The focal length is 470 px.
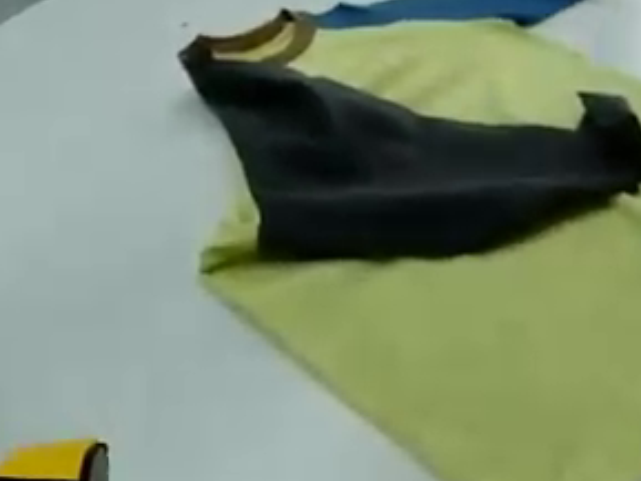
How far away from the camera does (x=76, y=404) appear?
195mm

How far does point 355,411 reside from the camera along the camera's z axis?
7.15 inches

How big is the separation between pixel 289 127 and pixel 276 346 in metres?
0.140

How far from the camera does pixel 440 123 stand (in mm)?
293

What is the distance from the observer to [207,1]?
1.754 feet

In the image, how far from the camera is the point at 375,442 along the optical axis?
171 mm

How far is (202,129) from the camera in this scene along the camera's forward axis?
32.8 cm

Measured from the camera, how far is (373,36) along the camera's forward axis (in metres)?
0.389

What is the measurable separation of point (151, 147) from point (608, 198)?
1.000 feet

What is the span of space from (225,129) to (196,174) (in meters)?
0.047

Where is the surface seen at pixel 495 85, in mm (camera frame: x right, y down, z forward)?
(129, -118, 324)

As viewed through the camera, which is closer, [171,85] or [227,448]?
[227,448]

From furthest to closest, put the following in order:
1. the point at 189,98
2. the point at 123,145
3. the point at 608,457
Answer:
the point at 189,98 → the point at 123,145 → the point at 608,457

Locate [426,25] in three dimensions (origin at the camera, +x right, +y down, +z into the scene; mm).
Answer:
(95, -202, 401)

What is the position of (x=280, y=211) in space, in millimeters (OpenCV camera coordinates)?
(-20, -15, 238)

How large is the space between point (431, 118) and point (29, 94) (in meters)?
0.433

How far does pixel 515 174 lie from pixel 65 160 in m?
0.325

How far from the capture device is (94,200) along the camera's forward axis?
29.2 cm

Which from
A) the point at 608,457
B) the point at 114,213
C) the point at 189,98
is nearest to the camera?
the point at 608,457

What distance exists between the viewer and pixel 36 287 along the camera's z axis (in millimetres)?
248

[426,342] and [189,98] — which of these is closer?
[426,342]

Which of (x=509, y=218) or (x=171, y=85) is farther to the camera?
(x=171, y=85)

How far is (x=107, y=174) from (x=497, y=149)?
26.2 cm
